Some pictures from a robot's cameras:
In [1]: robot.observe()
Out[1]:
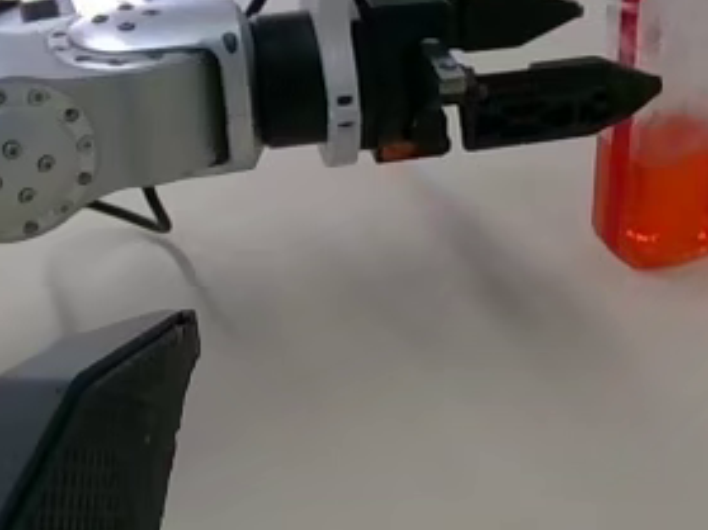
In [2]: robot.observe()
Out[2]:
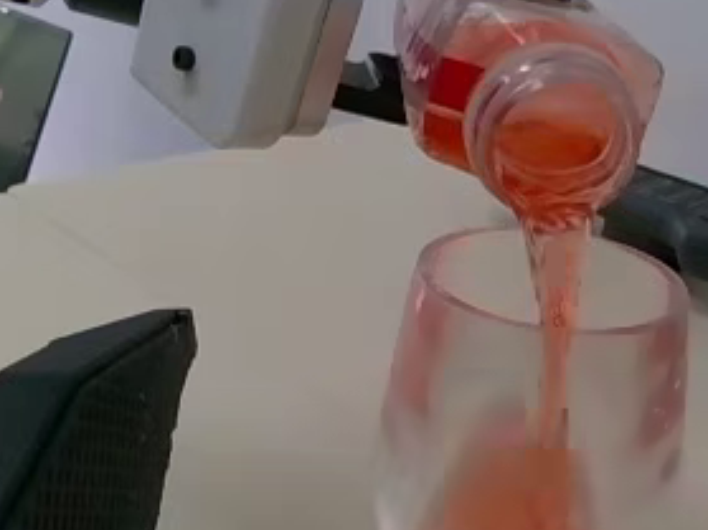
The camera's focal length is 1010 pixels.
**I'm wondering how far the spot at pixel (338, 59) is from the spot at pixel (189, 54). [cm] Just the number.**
3.5

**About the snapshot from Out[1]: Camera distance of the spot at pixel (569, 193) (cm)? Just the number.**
46.3

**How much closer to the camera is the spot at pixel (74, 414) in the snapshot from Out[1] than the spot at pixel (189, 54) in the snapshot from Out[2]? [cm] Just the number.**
16.0

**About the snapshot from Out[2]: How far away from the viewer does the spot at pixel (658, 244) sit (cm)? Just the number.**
62.0

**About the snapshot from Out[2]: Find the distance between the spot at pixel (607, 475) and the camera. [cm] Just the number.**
21.3

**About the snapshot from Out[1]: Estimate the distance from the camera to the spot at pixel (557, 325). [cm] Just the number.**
38.6

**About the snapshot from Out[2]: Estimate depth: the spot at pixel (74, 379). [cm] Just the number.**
7.8

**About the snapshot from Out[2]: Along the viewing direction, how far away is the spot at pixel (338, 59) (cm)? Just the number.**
23.6

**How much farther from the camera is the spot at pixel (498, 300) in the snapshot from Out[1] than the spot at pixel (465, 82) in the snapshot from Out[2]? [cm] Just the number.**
15.9

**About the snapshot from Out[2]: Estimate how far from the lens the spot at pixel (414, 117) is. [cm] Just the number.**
25.8

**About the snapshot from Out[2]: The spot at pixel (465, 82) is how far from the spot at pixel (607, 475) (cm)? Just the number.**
9.9

